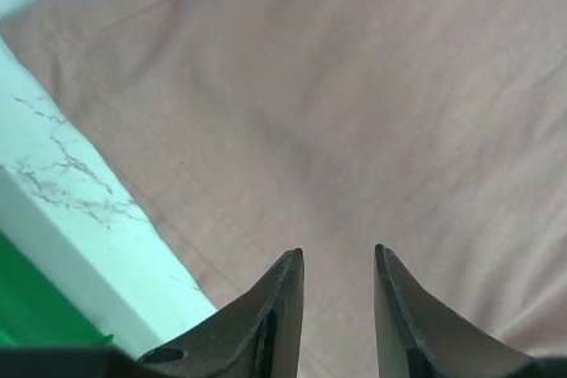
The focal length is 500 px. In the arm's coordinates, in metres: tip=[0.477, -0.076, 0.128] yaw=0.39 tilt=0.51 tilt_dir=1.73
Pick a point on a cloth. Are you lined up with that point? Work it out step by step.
Cloth: pixel (481, 84)
Spot straight below the gripper: (311, 150)
Offset right in the image ≈ 0.089 m
Offset up in the image ≈ 0.032 m
Image right, in the arm's axes = (cos(yaw), sin(yaw)) = (cos(0.39), sin(0.39)) = (0.925, 0.380)
Image up, in the arm's axes = (-sin(yaw), cos(yaw)) = (-0.380, 0.925)
Move = offset right * image right + offset up * image up = 0.089 * (0.925, 0.380) + 0.032 * (-0.380, 0.925) = (0.070, 0.063) m
Target = tip + move = (0.477, -0.076) + (0.070, 0.063) = (0.547, -0.013) m
Length of the move = sqrt(0.070^2 + 0.063^2) = 0.094 m
Lined up (within 0.02 m)? 0.094 >= 0.02, so no
